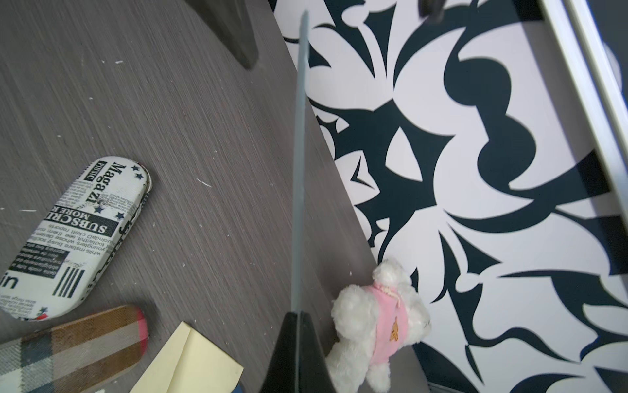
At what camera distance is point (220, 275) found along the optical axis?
0.317m

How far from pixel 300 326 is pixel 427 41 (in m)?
0.491

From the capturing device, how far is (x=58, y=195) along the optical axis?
233 millimetres

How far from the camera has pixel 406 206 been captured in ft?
1.655

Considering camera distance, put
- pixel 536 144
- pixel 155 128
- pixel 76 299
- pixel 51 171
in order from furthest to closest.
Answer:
pixel 536 144
pixel 155 128
pixel 51 171
pixel 76 299

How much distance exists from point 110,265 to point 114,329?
0.224 ft

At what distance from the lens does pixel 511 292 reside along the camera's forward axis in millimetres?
430

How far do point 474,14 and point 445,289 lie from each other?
49.9 cm

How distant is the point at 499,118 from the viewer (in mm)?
363

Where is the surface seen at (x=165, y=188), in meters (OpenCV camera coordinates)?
(-0.187, -0.013, 0.300)

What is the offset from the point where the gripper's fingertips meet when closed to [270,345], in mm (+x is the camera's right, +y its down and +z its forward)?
(-49, 160, 243)

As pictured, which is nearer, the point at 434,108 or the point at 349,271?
the point at 434,108

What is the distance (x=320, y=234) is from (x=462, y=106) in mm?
342

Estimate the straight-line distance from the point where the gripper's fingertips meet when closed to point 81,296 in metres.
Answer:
0.238

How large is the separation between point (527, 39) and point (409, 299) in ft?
1.436

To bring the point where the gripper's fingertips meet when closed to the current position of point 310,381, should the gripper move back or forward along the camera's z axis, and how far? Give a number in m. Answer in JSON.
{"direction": "back", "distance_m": 0.033}

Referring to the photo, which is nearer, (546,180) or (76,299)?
(76,299)

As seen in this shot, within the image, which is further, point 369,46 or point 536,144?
point 369,46

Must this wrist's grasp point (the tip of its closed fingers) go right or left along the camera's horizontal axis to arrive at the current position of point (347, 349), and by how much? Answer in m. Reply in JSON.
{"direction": "right", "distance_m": 0.068}

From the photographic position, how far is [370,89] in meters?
0.478

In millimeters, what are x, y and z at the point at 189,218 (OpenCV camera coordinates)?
(-159, 26, 310)

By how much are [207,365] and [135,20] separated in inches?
18.31

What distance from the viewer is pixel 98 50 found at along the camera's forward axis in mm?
288

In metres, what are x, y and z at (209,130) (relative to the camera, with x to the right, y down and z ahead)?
(-0.153, -0.105, 0.361)

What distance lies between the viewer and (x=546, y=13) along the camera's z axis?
0.945 feet

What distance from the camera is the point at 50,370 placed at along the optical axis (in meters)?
0.180

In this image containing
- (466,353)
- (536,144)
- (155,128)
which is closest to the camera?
(155,128)
